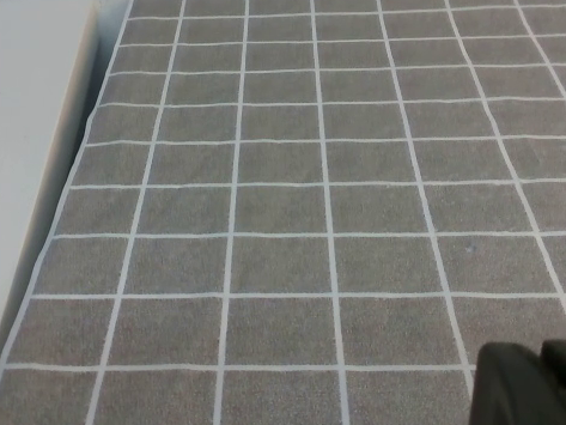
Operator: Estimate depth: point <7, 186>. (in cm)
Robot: About 39.4 centimetres.
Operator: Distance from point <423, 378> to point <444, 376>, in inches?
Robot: About 0.3 inches.
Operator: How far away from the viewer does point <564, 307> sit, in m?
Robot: About 0.329 metres.
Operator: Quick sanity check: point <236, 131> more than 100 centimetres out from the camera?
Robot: No.
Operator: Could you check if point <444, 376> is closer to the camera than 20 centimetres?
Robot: No.
